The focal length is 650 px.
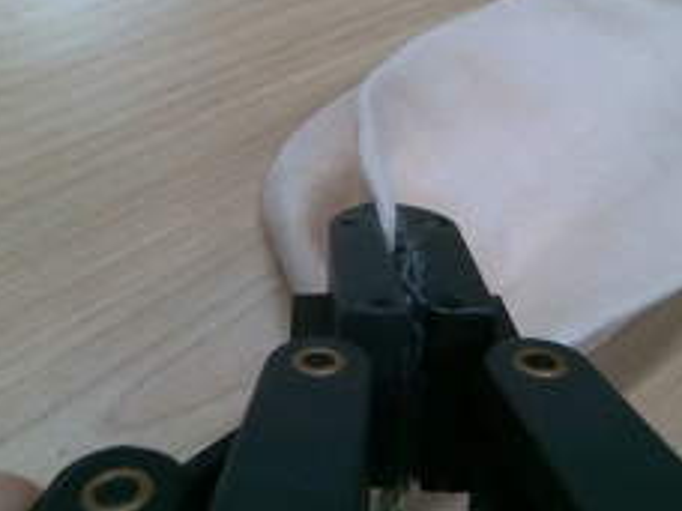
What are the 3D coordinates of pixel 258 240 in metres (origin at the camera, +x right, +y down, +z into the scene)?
(-0.017, -0.003, 0.132)

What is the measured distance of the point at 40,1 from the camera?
0.509ft

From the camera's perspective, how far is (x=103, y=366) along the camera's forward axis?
0.115 metres

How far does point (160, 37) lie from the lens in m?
0.156

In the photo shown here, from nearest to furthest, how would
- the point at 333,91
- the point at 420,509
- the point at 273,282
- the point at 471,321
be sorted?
the point at 471,321 < the point at 420,509 < the point at 273,282 < the point at 333,91

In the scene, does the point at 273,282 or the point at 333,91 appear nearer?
the point at 273,282

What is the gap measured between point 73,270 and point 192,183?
30mm

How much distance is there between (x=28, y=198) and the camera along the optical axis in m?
0.129

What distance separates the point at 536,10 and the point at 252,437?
0.474 ft

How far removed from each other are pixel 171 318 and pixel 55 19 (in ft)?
0.275

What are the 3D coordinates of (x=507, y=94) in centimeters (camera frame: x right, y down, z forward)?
(3.8, -3.7, 14.9)

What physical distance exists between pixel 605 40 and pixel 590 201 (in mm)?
53

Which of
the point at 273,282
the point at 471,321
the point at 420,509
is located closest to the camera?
the point at 471,321

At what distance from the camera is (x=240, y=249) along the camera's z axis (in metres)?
0.131

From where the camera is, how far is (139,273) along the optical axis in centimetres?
12.5

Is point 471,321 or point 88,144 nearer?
point 471,321

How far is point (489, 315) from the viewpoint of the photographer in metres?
0.083

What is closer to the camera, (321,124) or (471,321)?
(471,321)

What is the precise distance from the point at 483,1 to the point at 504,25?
0.024 metres

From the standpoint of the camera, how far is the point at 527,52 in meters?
0.157

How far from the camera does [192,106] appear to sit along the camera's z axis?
14.7 cm

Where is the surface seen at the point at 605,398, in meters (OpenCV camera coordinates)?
(0.028, 0.015, 0.068)

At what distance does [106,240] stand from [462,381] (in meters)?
0.078
